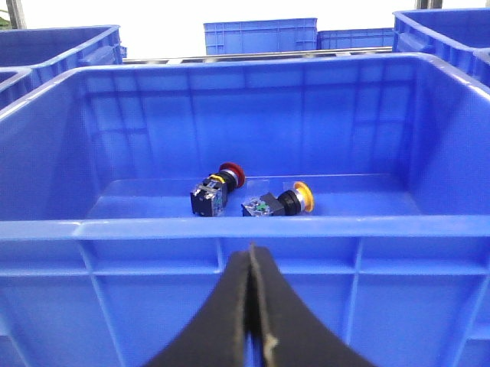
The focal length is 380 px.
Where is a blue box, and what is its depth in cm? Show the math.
Location: (281, 34)
Edges: (205, 39), (316, 33)
Size in pixels = √((316 - 205)² + (39 - 33)²) = 111 px
Physical size ≈ 42.0 cm
Distance from the camera = focal length · physical size / size in pixels = 380 · 42.0 / 111 = 143.8 cm
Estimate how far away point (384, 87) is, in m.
0.454
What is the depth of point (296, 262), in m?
0.194
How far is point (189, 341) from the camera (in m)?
0.069
